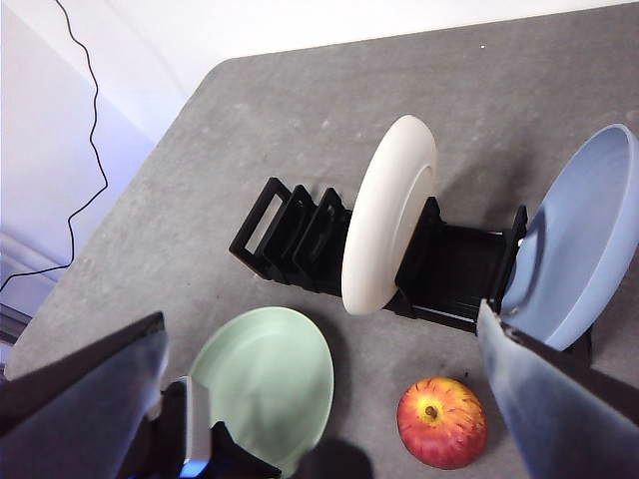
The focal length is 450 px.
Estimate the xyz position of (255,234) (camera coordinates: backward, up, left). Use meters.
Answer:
(-0.669, 0.006, 0.108)

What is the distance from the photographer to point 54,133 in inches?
51.13

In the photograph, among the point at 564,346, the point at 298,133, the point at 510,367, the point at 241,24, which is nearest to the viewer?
the point at 510,367

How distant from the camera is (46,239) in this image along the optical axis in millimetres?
1316

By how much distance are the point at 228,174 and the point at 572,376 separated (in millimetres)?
756

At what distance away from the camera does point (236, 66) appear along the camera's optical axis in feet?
3.321

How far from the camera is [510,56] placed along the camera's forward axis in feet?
2.071

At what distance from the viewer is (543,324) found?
0.383 m

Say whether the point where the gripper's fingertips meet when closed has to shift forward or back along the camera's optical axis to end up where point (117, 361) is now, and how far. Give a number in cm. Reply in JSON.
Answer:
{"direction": "back", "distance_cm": 3.4}

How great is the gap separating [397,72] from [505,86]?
7.41 inches

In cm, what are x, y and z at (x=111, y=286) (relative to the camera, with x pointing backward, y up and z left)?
(-77.6, -8.4, 37.1)

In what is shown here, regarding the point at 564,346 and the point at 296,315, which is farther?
the point at 296,315

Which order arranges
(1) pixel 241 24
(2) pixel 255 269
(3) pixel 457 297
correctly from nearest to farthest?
(3) pixel 457 297 < (2) pixel 255 269 < (1) pixel 241 24

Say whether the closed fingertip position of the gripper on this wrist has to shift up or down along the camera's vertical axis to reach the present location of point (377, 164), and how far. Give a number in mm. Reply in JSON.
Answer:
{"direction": "up", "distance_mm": 85}

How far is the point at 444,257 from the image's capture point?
0.505 m

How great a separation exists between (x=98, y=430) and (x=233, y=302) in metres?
0.542

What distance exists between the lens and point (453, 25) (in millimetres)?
727

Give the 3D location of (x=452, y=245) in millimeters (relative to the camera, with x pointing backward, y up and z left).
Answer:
(-509, -9, -142)

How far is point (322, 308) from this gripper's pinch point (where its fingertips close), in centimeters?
42.4

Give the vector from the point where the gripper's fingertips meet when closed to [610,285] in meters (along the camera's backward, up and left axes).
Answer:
(-0.141, -0.003, -0.172)

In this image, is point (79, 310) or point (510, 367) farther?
point (79, 310)

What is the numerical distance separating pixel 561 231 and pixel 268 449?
0.367 meters

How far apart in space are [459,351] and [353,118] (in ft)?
1.375

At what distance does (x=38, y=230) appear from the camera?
1298 mm

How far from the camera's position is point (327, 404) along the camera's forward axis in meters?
0.469

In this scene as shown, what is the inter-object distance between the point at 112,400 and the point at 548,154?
1.754 ft

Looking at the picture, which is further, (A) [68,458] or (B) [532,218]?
(B) [532,218]
